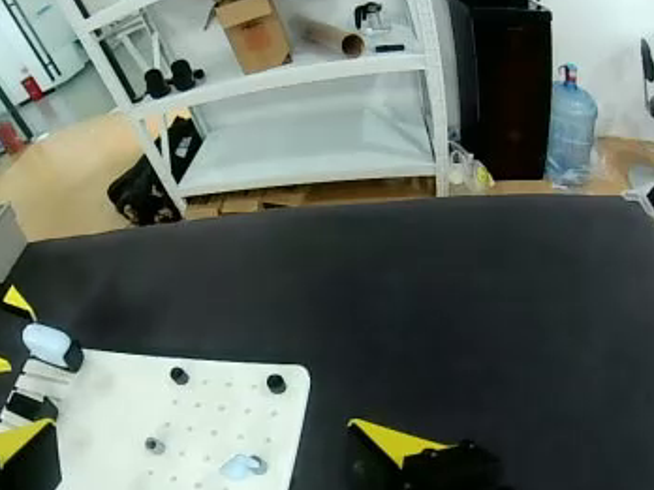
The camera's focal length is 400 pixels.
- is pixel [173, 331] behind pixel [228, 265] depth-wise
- No
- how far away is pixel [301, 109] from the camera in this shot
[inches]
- Relative to the camera, pixel [301, 109] sits at a depth of 73.2 in.
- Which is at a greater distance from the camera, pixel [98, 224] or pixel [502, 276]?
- Depth comparison of pixel [98, 224] and pixel [502, 276]: the farther is pixel [98, 224].
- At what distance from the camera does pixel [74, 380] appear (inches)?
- Looking through the camera, pixel [74, 380] is about 11.6 in away.
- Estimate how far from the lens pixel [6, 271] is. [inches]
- The range from the camera to pixel [6, 271] is 17.8 in.
